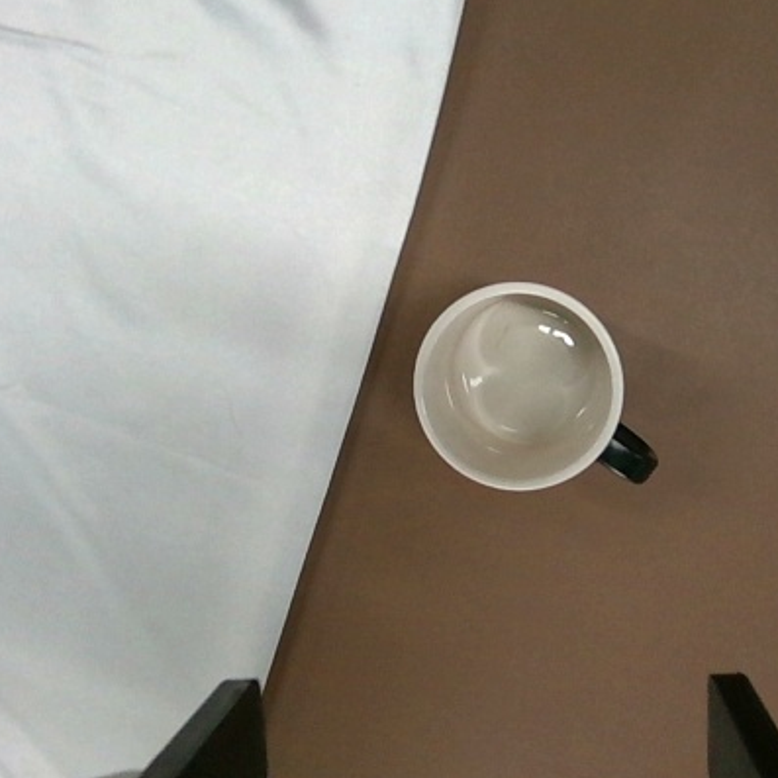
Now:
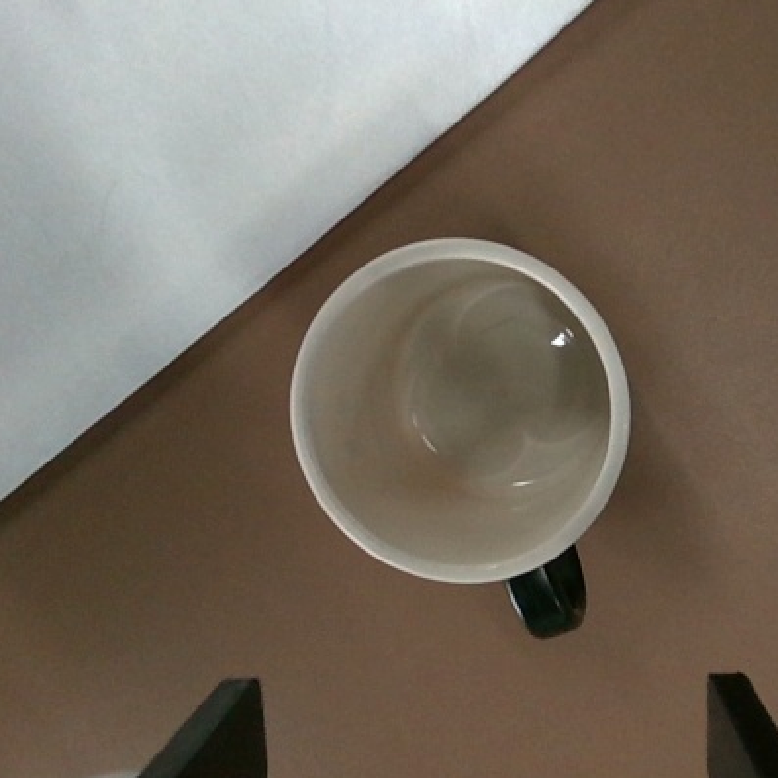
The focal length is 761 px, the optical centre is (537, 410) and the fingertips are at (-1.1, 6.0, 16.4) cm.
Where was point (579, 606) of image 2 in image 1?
[650, 452]
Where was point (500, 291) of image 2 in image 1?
[491, 315]
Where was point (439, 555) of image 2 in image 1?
[553, 470]
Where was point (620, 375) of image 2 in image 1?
[588, 312]
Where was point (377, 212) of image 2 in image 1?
[394, 312]
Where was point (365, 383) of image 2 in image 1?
[451, 413]
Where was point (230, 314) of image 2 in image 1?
[356, 401]
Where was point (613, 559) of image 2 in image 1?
[658, 425]
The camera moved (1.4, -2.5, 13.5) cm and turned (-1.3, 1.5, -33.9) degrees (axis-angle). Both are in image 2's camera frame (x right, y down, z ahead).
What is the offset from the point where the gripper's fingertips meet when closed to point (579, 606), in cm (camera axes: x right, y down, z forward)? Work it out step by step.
Match in image 1: (650, 452)
Lens distortion: small
Corrected for the turn = (650, 452) rotated by (1.3, -1.5, 33.9) degrees = (593, 485)
Parallax in y = 485 − 606 = -121 px
Pixels from centre = 485 − 410 = 75 px
Depth = (focal length × move down − pixels from centre × move ahead) ÷ parallax = (761 × (-2.5) − 75 × 13.5) ÷ (-121) = (-1902.5 − 1012.5) ÷ (-121) = -2915 ÷ (-121) = 24.1 cm
Right of the camera = (x − centre x) × depth ÷ focal length = (579 − 537) × 24.1 ÷ 761 = 1.3 cm
Down from the camera = (y − centre y) × depth ÷ focal length = (606 − 410) × 24.1 ÷ 761 = 6.2 cm
From the fingertips = (right, down, depth) − fingertips = (1.3, 6.2, 24.1) − (-1.1, 6.0, 16.4) = (2.4, 0.2, 7.7) cm
If I closed now, would that point be between the fingertips? no
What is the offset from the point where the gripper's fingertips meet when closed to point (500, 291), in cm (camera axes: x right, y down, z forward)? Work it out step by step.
Match in image 1: (491, 315)
Lens distortion: small
Corrected for the turn = (491, 315) rotated by (1.3, -1.5, 33.9) degrees = (538, 283)
Parallax in x = 538 − 500 = 38 px
Pixels from centre = 538 − 537 = 1 px
Depth = (focal length × move right − pixels from centre × move ahead) ÷ parallax = (761 × 1.4 − 1 × 13.5) ÷ 38 = (1065.4 − 13.5) ÷ 38 = 1051.9 ÷ 38 = 27.7 cm
Right of the camera = (x − centre x) × depth ÷ focal length = (500 − 537) × 27.7 ÷ 761 = -1.3 cm
Down from the camera = (y − centre y) × depth ÷ focal length = (291 − 410) × 27.7 ÷ 761 = -4.3 cm
From the fingertips = (right, down, depth) − fingertips = (-1.3, -4.3, 27.7) − (-1.1, 6.0, 16.4) = (-0.2, -10.3, 11.3) cm
If I closed now, would that point be between the fingertips? no
